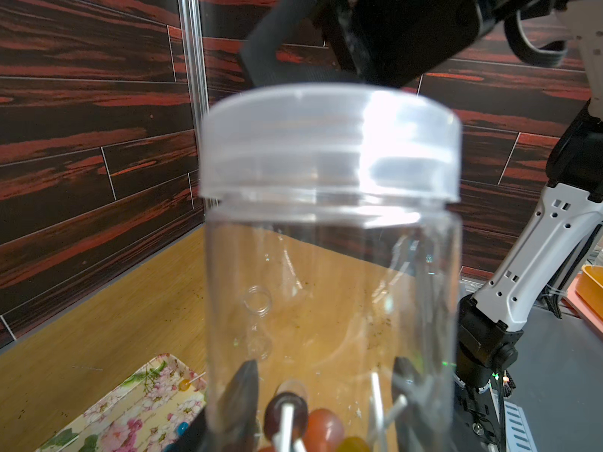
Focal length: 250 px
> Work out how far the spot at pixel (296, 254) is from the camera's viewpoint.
Looks like 0.063 metres.
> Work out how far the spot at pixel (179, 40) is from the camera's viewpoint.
Looks like 0.657 metres.
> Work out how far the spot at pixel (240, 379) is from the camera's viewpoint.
Looks like 0.067 metres.
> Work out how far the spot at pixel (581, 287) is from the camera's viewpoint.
Looks like 0.589 metres.
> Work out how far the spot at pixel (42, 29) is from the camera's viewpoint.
Looks like 0.432 metres.
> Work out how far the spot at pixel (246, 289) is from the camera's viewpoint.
Looks like 0.069 metres.
